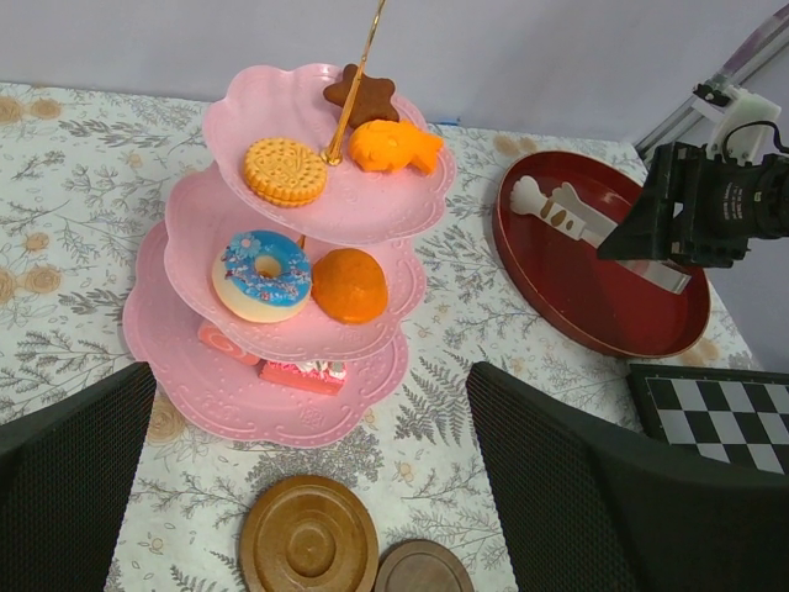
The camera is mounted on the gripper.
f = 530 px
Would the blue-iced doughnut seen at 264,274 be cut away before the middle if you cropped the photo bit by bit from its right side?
no
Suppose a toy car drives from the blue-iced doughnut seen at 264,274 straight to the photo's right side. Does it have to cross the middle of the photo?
yes
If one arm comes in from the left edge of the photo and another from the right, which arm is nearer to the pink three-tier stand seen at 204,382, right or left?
left
